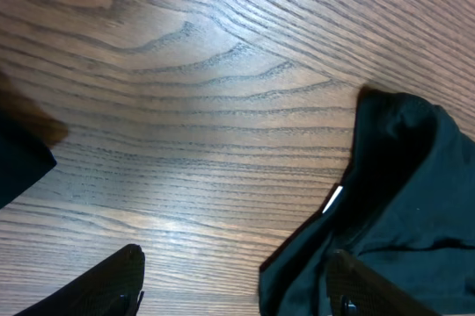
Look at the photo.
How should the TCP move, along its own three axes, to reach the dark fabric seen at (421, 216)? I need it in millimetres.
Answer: right 156 millimetres; down 78 millimetres; forward 124 millimetres
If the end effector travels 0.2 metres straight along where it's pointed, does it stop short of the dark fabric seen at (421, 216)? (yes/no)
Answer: no
